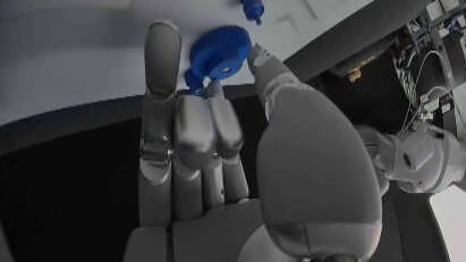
Operator: Tell me the width of the blue toothed gear at (x=220, y=53) in the real world.
Robot: About 4.1cm.
Operator: What is the true length of the blue toothed gear at (x=220, y=53), not its size in pixels?
Robot: About 5.9cm.
Operator: please estimate depth for the blue toothed gear at (x=220, y=53)
Robot: About 12.2cm.
